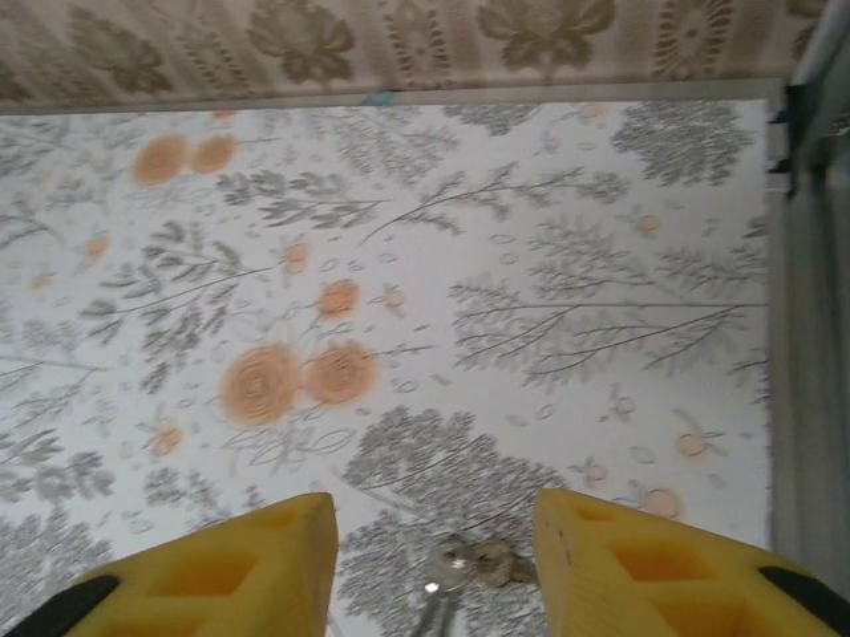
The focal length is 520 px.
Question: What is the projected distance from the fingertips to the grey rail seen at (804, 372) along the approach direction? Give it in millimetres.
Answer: 95

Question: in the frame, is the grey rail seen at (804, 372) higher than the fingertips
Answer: yes

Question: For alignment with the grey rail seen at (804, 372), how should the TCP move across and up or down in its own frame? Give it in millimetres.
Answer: 140 to the right, 28 down

